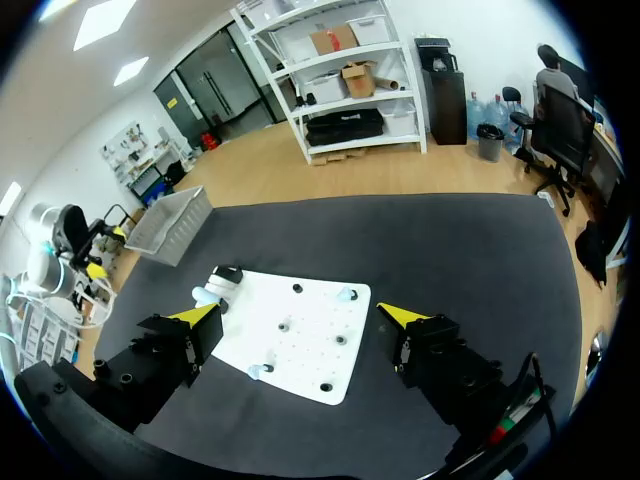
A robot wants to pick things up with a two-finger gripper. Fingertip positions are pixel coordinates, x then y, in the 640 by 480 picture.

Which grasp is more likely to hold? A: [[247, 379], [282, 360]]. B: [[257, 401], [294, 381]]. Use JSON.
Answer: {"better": "A", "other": "misses"}

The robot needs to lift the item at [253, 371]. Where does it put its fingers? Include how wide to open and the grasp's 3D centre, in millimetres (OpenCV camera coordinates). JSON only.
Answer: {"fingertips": [[254, 364], [275, 378]], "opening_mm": 37, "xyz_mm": [-54, 176, 226]}

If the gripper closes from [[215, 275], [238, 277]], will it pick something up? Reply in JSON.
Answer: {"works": false, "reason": "finger_hits_object"}

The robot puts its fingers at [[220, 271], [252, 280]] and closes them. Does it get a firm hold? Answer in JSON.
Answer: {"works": true}

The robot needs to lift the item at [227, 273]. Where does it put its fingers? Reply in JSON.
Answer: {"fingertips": [[226, 294], [240, 262]]}

